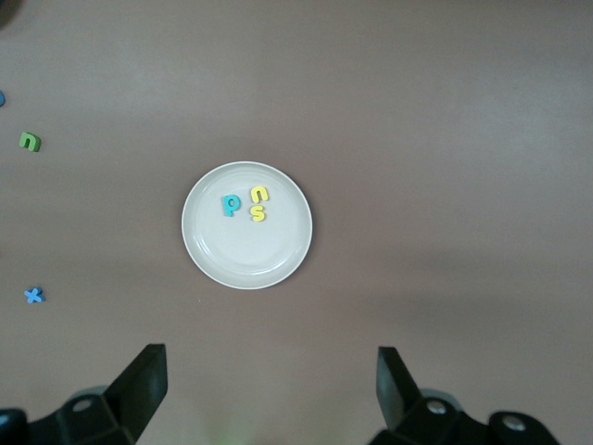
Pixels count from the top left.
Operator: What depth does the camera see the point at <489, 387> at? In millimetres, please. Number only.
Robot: 614
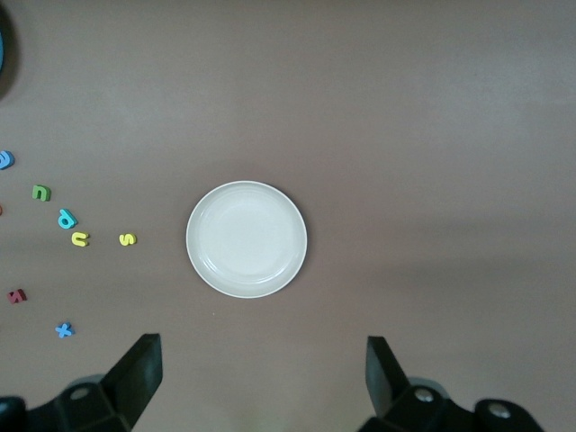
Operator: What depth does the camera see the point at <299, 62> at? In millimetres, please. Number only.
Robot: 543
